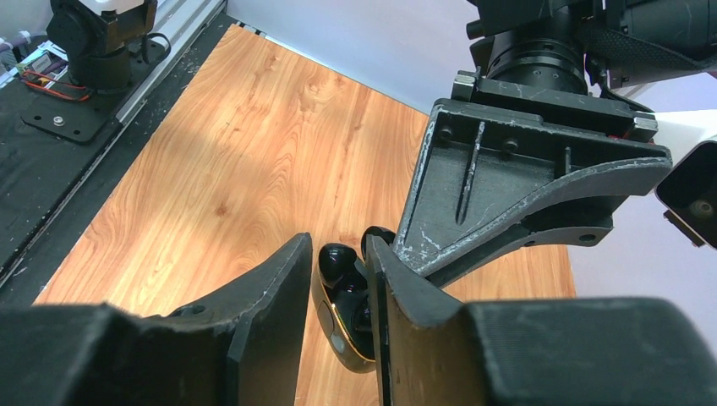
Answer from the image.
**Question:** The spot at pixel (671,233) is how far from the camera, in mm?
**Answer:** That's 521 mm.

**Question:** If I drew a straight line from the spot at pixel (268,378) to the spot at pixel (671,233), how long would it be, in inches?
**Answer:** They're about 25.6 in apart.

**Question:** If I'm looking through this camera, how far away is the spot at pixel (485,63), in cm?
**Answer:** Around 25.4 cm.

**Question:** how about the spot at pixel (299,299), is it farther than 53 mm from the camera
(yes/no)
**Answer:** Yes

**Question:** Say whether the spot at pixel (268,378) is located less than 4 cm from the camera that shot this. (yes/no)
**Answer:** No

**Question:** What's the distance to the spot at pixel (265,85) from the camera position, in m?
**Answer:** Depth: 0.579 m.

